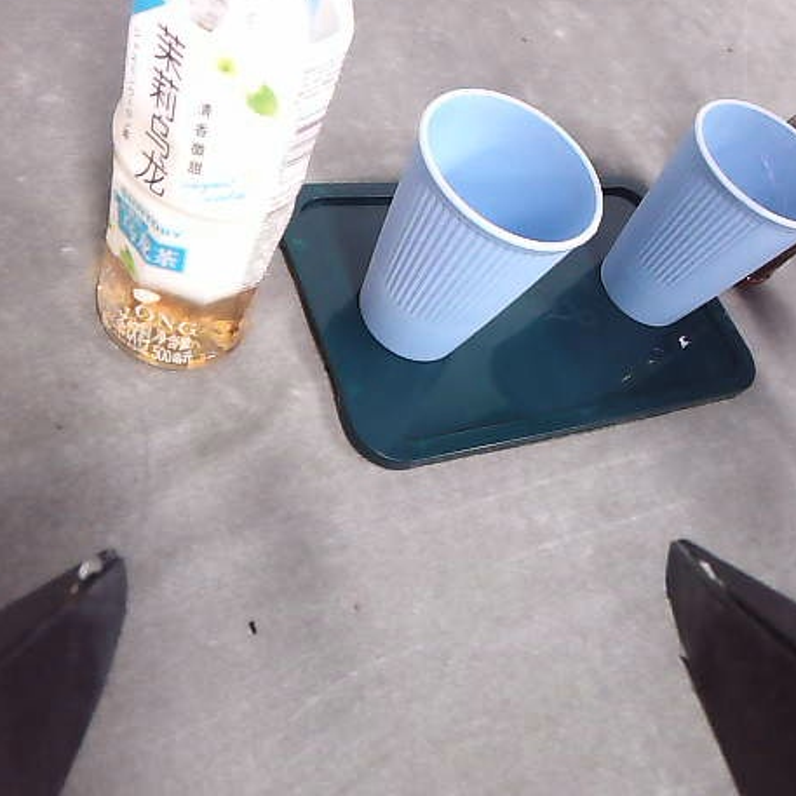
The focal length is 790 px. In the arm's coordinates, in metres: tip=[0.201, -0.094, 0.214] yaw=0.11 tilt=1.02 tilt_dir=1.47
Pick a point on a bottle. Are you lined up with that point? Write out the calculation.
Bottle: at (236, 47)
Where the gripper would land if lowered straight down: (220, 782)
Offset right in the picture ≈ -0.041 m (as if seen from straight overhead; perspective puts the point's pixel right of the landing spot)
Offset up in the picture ≈ 0.146 m
Picture right, in the arm's axes = (cos(yaw), sin(yaw)) = (cos(0.11), sin(0.11)) = (0.994, 0.110)
Picture up, in the arm's axes = (-sin(yaw), cos(yaw)) = (-0.110, 0.994)
Move = offset right * picture right + offset up * picture up = -0.041 * (0.994, 0.110) + 0.146 * (-0.110, 0.994) = (-0.057, 0.141) m
Goal = tip + move = (0.201, -0.094) + (-0.057, 0.141) = (0.144, 0.047) m
Distance to move = sqrt((-0.057)^2 + 0.141^2) = 0.152 m
Lined up (within 0.02 m)? 0.152 >= 0.02, so no
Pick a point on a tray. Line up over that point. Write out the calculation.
Tray: at (561, 364)
Where the gripper would land if lowered straight down: (220, 782)
Offset right in the picture ≈ 0.153 m
Offset up in the picture ≈ 0.207 m
Picture right, in the arm's axes = (cos(yaw), sin(yaw)) = (cos(0.11), sin(0.11)) = (0.994, 0.110)
Picture up, in the arm's axes = (-sin(yaw), cos(yaw)) = (-0.110, 0.994)
Move = offset right * picture right + offset up * picture up = 0.153 * (0.994, 0.110) + 0.207 * (-0.110, 0.994) = (0.129, 0.223) m
Goal = tip + move = (0.201, -0.094) + (0.129, 0.223) = (0.330, 0.129) m
Distance to move = sqrt(0.129^2 + 0.223^2) = 0.258 m
Already lined up (within 0.02 m)? 0.258 >= 0.02, so no
